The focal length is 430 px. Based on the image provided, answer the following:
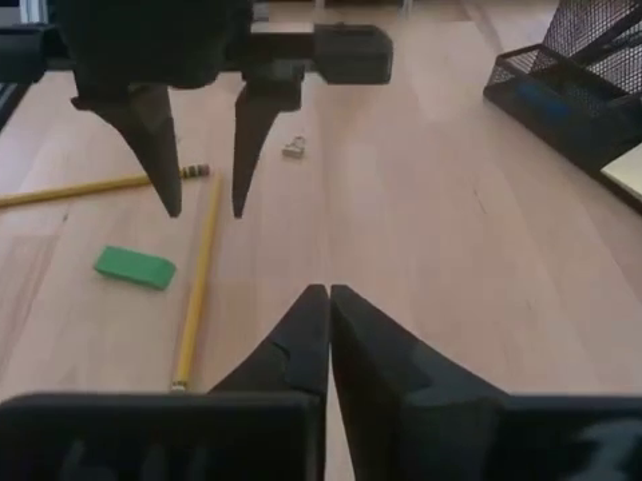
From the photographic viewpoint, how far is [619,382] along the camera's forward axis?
0.247 meters

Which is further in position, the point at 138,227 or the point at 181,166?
the point at 181,166

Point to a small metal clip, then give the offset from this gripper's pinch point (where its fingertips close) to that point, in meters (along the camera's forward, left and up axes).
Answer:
(293,144), offset (0.251, 0.026, 0.097)

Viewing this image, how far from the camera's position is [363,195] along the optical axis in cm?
32.7

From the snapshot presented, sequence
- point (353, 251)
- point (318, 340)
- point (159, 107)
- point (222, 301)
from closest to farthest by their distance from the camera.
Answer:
point (318, 340), point (159, 107), point (222, 301), point (353, 251)

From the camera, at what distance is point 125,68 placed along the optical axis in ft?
0.476

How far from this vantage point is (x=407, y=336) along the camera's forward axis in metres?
0.079

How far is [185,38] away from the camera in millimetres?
135

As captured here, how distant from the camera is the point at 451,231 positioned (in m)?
0.309

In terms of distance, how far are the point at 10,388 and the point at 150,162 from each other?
0.484 feet

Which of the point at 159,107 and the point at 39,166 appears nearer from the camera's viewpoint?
the point at 159,107

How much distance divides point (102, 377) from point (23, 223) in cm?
14.4

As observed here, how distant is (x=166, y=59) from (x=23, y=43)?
0.278 feet

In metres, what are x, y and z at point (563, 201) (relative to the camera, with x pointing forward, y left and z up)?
(0.333, -0.179, 0.029)

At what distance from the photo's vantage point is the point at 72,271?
0.274 m

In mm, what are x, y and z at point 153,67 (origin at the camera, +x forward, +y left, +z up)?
(143, 57, 59)

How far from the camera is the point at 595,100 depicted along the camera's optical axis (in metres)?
0.381

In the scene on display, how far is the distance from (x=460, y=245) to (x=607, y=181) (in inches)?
5.29
